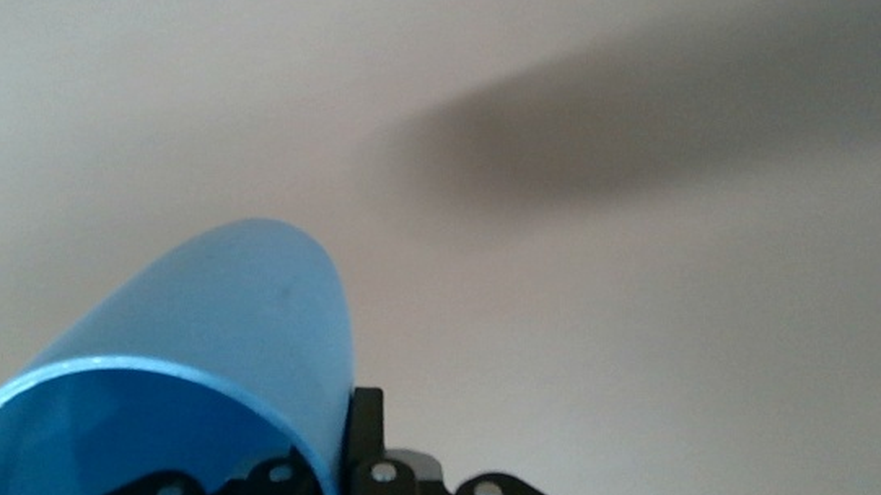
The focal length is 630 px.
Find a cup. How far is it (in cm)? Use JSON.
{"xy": [212, 365], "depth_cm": 11.4}
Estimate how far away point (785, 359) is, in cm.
33.4
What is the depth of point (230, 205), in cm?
36.1
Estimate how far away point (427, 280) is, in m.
0.358
